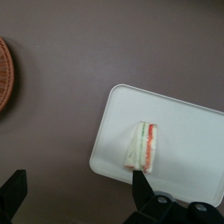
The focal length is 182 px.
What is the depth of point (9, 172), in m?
0.560
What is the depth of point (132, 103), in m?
0.508
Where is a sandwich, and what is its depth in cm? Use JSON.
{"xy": [142, 147], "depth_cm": 45.5}
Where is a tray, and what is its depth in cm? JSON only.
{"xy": [196, 140], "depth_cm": 49.5}
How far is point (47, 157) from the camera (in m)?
0.544
